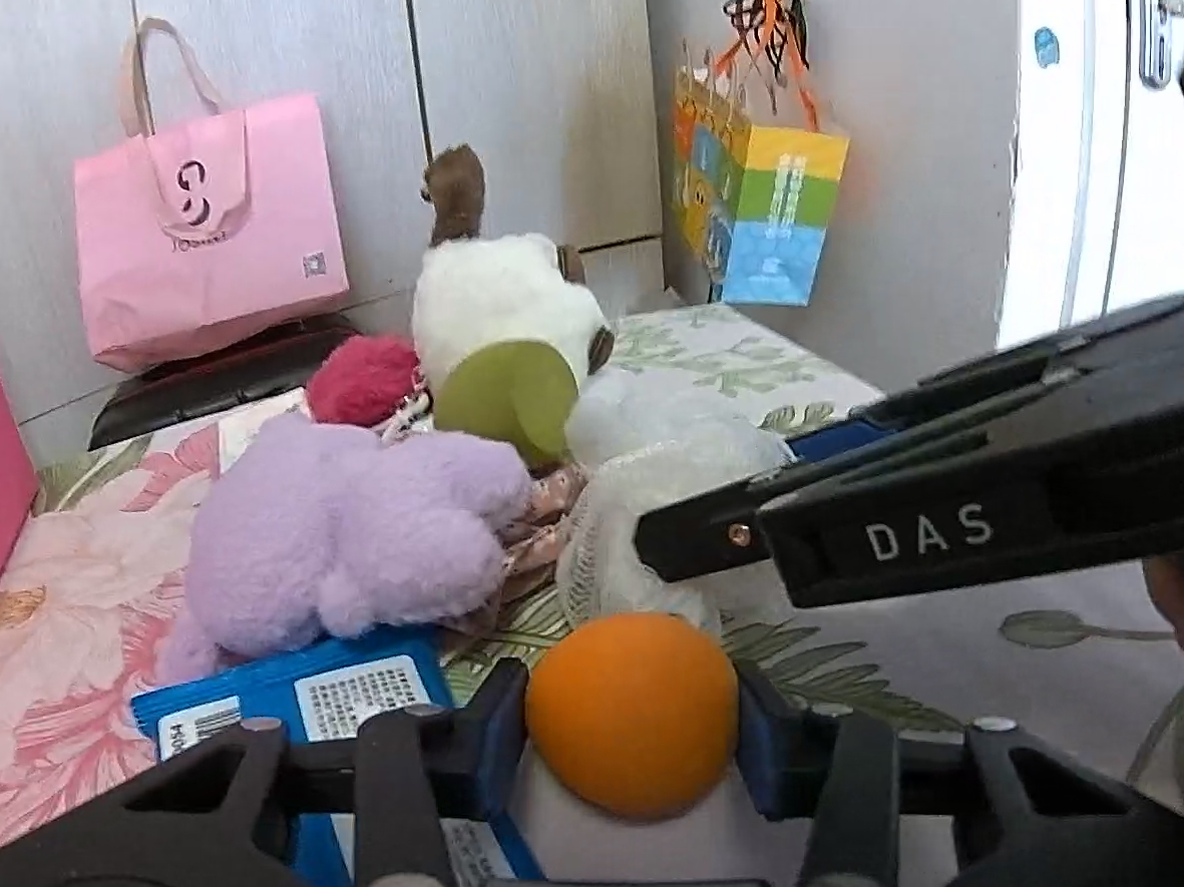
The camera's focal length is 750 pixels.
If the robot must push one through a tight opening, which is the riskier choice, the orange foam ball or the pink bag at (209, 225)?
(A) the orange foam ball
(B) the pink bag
(B) the pink bag
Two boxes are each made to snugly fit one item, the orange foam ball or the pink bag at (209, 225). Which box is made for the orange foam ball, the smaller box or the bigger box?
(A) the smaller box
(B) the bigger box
(A) the smaller box
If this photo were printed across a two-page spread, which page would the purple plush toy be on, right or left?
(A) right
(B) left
(B) left
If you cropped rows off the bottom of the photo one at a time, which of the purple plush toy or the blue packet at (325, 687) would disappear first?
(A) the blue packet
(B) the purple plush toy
(A) the blue packet
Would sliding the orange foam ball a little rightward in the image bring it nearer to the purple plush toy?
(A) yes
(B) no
(B) no
